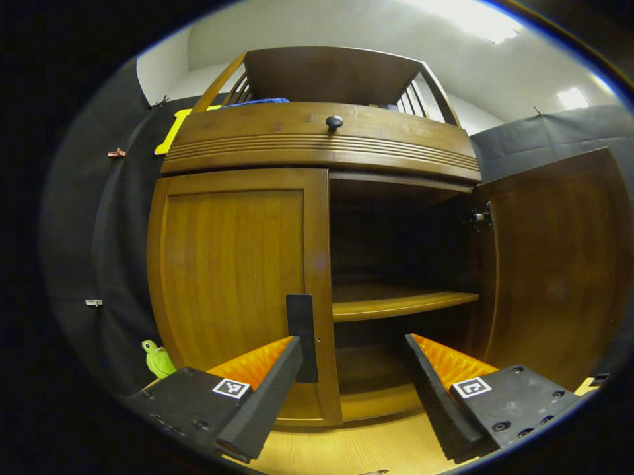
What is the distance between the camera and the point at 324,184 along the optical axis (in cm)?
27.9

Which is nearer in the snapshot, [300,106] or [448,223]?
[300,106]

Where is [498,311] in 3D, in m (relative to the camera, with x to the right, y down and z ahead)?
(0.290, 0.141, 0.228)

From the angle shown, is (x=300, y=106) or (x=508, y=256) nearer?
(x=508, y=256)

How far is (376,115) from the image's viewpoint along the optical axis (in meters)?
0.308

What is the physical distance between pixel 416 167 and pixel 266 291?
0.981ft

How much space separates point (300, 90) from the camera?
25.55 inches

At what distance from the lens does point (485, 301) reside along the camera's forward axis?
0.264m

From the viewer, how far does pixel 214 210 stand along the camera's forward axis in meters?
0.270

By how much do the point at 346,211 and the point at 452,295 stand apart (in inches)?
16.49

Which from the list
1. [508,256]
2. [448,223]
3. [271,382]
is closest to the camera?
[271,382]

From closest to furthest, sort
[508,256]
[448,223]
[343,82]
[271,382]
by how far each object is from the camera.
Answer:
[271,382], [508,256], [448,223], [343,82]

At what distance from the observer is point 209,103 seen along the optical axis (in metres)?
0.352

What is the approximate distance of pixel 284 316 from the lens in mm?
253

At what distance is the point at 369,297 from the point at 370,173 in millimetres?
267

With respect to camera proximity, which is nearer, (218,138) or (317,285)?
(317,285)

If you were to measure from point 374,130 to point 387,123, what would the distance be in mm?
38

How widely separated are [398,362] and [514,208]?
1.960 ft

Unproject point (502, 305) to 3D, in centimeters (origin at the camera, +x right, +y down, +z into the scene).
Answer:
(29.1, 12.6, 22.3)

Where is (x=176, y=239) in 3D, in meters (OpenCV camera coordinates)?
(-0.209, 0.003, 0.261)

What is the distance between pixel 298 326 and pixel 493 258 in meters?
0.320

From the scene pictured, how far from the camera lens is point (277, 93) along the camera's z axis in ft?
2.185

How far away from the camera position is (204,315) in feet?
0.822
